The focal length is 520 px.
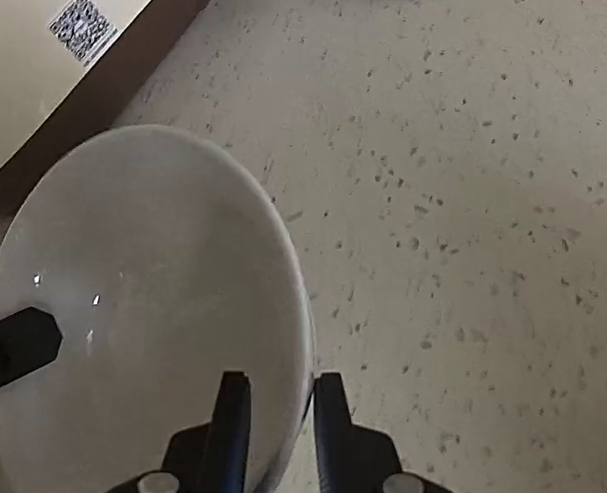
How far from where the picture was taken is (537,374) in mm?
128

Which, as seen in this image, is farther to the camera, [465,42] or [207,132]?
[207,132]

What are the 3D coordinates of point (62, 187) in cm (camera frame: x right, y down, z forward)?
(-6.8, -1.7, 13.5)

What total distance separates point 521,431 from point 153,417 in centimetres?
10.3

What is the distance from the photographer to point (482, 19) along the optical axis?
198 millimetres

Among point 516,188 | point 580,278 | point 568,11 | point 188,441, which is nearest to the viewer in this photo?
point 188,441

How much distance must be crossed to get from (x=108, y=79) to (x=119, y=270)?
13.3cm

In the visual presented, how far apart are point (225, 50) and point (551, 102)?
0.163 metres

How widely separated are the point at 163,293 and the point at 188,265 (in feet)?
0.048

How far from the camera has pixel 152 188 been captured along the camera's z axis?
0.437 feet

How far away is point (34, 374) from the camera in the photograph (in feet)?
0.455

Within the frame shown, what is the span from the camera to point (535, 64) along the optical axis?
177mm

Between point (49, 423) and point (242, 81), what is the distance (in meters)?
0.172

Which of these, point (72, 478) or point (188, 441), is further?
point (72, 478)

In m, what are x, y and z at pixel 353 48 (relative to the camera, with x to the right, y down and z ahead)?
(0.023, -0.088, 0.217)

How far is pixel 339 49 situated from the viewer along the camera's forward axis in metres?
0.221

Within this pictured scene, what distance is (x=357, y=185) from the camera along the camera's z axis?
18.1cm

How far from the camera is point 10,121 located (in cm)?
20.3

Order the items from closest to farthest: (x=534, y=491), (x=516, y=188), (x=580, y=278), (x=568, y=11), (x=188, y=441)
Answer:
(x=188, y=441) < (x=534, y=491) < (x=580, y=278) < (x=516, y=188) < (x=568, y=11)

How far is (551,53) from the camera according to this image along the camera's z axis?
0.577ft

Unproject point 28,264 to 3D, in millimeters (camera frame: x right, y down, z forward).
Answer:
(-83, 5, 142)

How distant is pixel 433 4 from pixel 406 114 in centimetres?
6.8

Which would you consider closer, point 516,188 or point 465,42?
point 516,188
